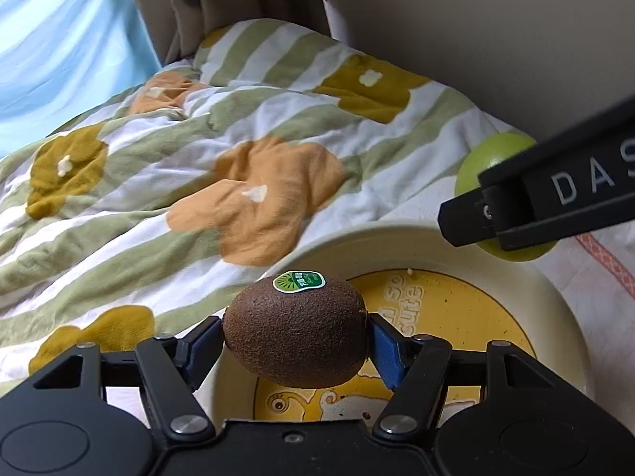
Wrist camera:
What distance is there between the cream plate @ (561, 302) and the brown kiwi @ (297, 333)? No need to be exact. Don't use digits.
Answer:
Fifteen centimetres
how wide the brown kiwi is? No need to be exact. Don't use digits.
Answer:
Five centimetres
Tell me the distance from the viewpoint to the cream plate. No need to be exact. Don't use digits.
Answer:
Fifteen centimetres
